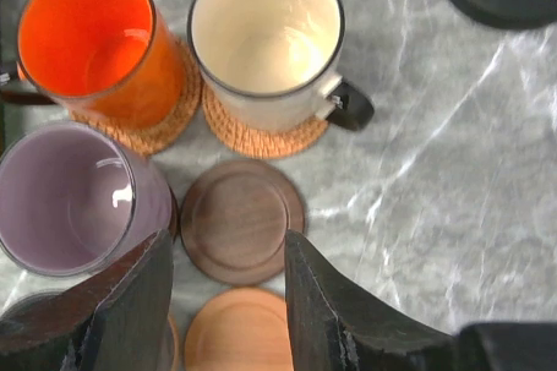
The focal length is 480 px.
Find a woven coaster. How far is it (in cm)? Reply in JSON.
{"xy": [266, 141], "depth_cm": 34.9}
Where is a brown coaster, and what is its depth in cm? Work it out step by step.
Location: (241, 222)
Edge pixels: (208, 277), (271, 165)
Size in pixels = sqrt((271 - 208)^2 + (277 - 165)^2) = 129 px
Real size: about 9.1 cm
Distance from the camera = focal length * real size / size in pixels = 480 * 9.1 / 129 = 33.9 cm
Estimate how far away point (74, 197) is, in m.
0.349
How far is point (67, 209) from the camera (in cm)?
34.7
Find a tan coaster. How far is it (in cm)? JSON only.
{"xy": [241, 353], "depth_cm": 32.8}
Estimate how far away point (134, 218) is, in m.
0.265
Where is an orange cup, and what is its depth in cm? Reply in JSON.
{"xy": [89, 37], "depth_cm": 35.0}
